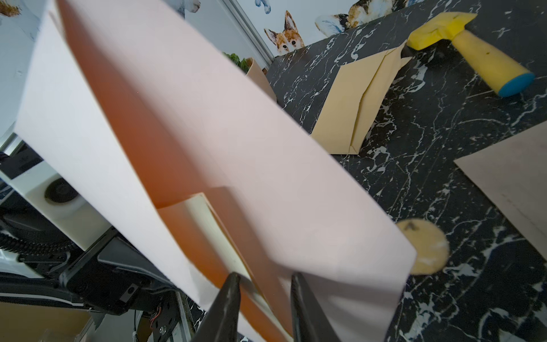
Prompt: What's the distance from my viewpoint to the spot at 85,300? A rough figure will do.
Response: 15 cm

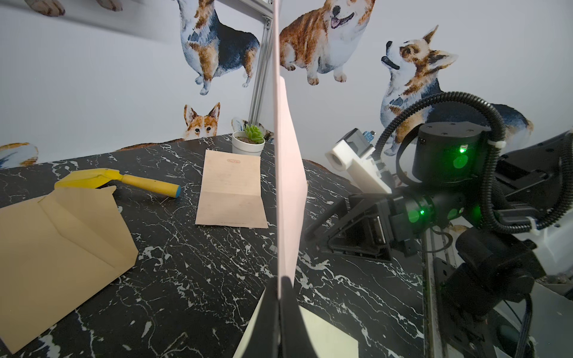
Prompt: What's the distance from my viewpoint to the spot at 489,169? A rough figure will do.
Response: 21 cm

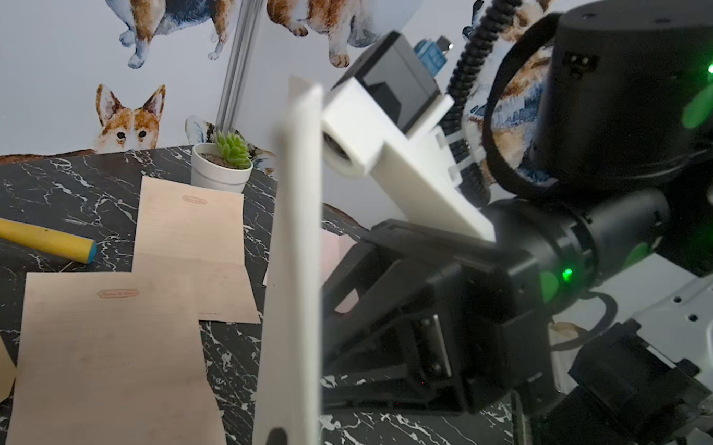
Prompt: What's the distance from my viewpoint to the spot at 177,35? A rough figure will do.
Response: 62 cm

